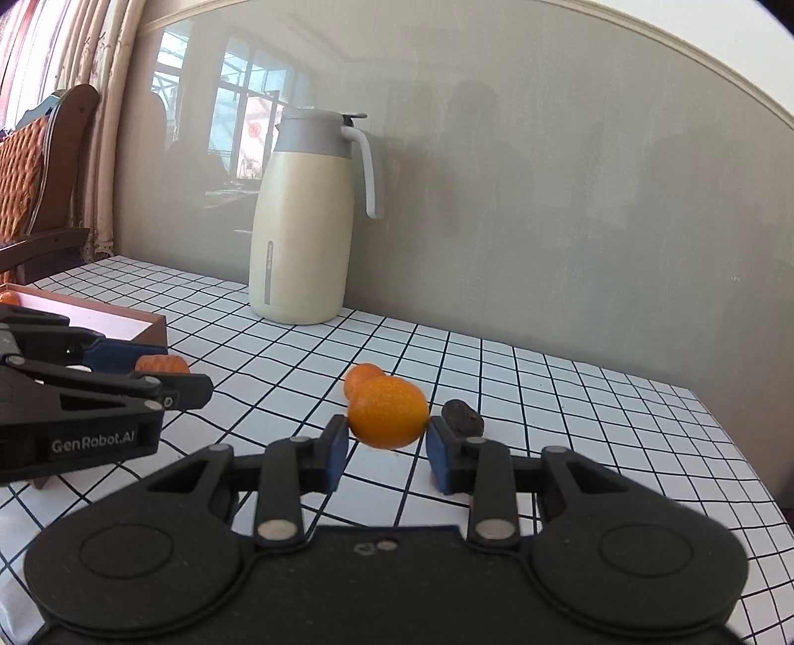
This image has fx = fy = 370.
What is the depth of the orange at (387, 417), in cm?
14.7
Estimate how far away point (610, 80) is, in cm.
36.7
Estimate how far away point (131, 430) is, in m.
0.098
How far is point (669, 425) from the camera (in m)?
0.353
